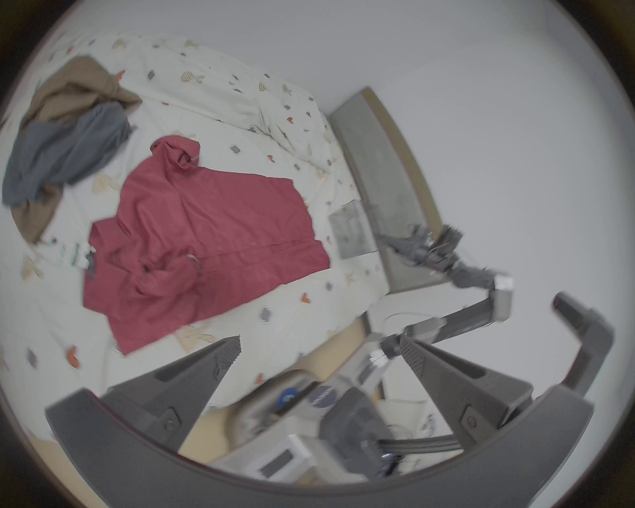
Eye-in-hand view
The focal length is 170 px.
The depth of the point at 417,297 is 99.5 cm.
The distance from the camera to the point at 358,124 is 107.8 cm.
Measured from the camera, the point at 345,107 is 110.5 cm away.
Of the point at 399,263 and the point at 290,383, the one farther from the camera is the point at 399,263.
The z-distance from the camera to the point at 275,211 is 53.8 cm.
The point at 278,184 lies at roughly 58.0 cm from the camera.
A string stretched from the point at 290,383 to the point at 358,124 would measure 160.8 cm.
